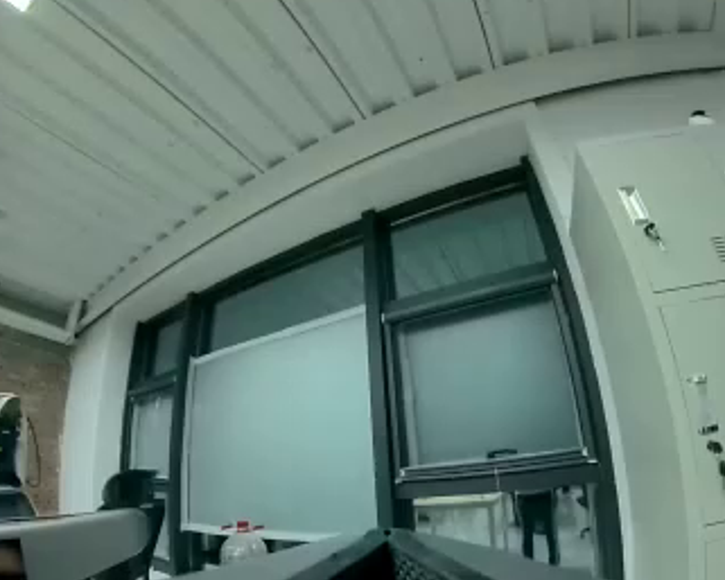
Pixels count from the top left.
(1) Given 3.4 m, is point (215, 220) nearer the camera than that? Yes or no?
Solution: Yes.
(2) Give me the range from the camera to point (387, 508).
Solution: Roughly 1.23 m.
(3) How far away from the viewer does point (597, 75) sit?
Solution: Roughly 1.38 m.
(4) Quick one: depth of point (190, 472)?
Solution: Roughly 2.00 m.
(5) closer to camera: point (98, 477) or point (188, 93)?
Solution: Point (188, 93).
(6) the depth at point (172, 132)?
Solution: Roughly 1.80 m.
